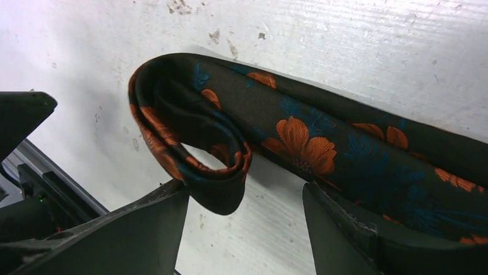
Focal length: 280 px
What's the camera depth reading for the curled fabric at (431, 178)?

~0.111 metres

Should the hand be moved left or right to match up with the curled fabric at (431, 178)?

right

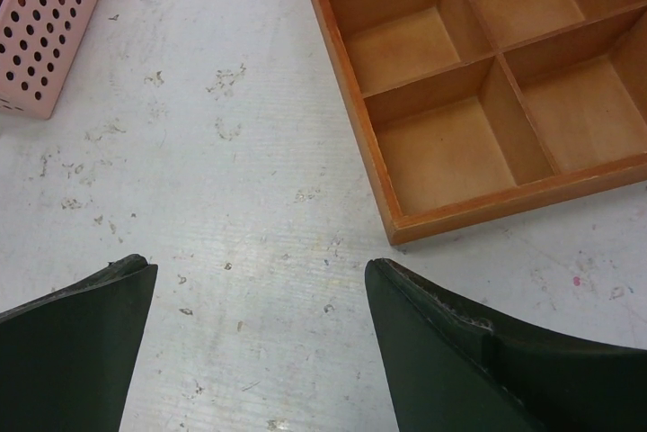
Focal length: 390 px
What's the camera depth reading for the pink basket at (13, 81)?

~0.323 metres

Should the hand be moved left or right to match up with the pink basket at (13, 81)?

left

